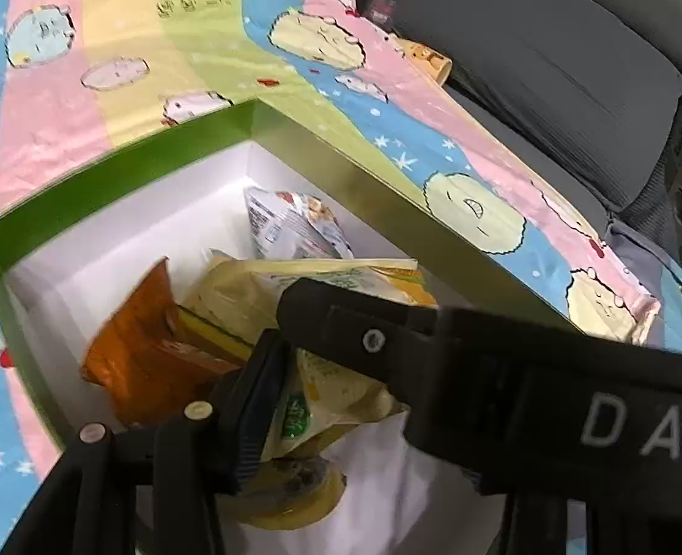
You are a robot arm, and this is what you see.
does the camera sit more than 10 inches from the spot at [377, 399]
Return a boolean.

false

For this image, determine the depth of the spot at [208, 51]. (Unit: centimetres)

40.1

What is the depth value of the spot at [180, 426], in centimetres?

7.4

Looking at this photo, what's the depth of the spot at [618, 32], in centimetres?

45.5

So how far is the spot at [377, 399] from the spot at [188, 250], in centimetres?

17.4

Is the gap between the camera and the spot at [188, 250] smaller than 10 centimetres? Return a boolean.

false

